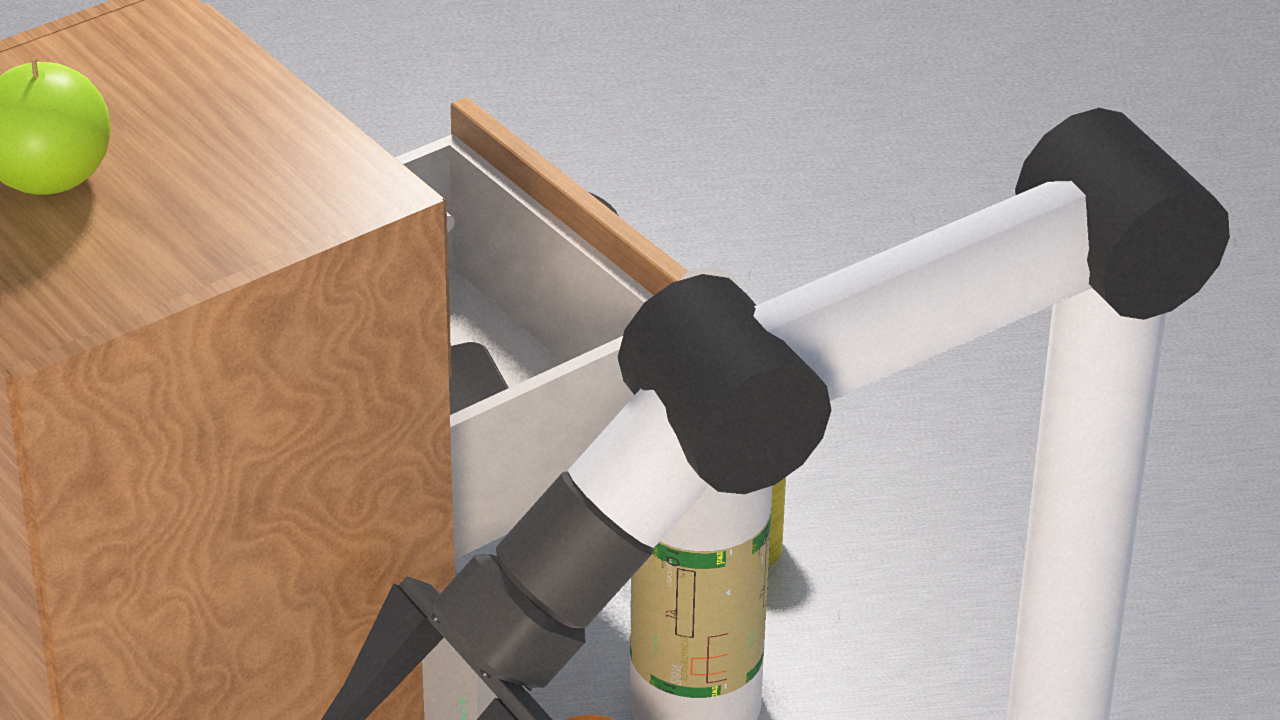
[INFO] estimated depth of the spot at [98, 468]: 1.51 m
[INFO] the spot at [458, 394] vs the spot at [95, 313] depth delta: 0.34 m
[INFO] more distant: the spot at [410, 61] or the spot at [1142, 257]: the spot at [410, 61]
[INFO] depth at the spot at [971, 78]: 2.36 m
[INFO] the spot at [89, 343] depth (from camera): 1.47 m
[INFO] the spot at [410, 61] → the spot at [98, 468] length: 0.90 m
